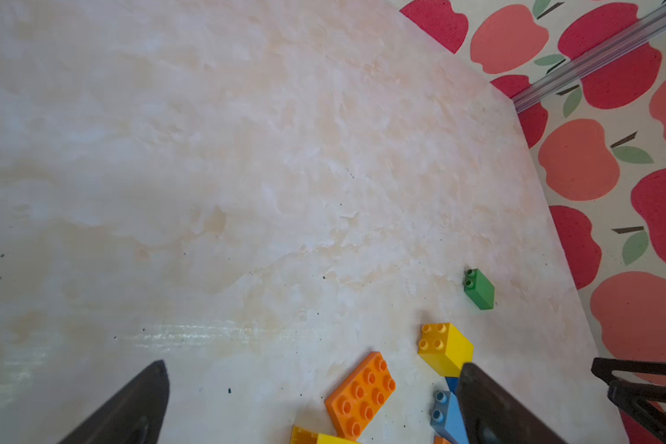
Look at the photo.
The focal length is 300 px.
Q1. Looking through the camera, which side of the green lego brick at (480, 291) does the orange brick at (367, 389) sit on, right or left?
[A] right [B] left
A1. [B] left

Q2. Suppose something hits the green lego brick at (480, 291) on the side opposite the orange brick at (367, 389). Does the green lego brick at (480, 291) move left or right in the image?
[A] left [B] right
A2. [A] left

